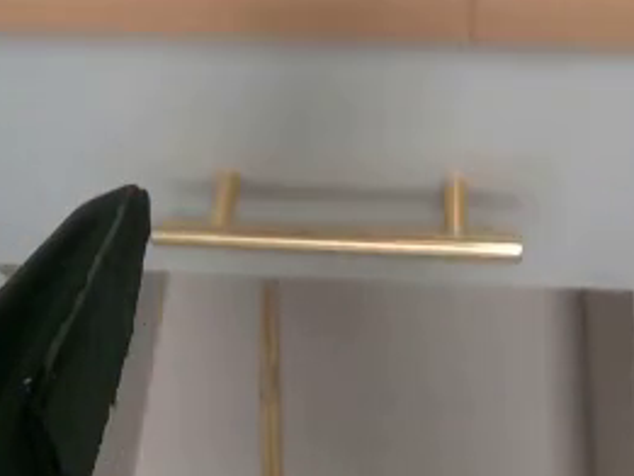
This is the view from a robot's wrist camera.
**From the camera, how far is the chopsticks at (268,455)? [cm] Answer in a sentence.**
Relative to the camera, the chopsticks at (268,455) sits at a depth of 53.1 cm.

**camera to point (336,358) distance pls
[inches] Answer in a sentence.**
The z-distance from the camera to point (336,358) is 21.7 in.

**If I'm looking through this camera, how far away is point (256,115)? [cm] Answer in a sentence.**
Relative to the camera, point (256,115) sits at a depth of 26.8 cm.

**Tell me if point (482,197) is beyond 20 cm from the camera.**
yes

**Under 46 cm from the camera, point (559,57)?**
yes

